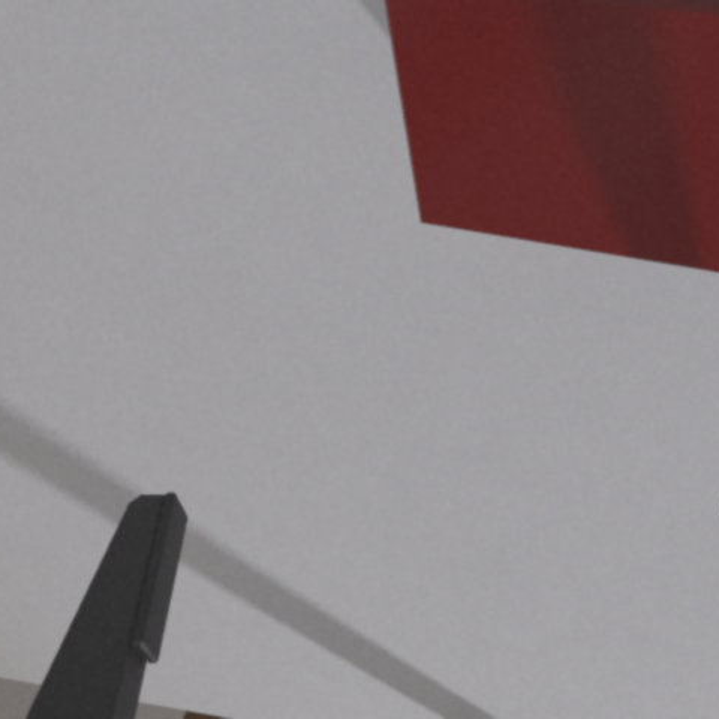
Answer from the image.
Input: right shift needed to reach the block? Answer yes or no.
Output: Yes.
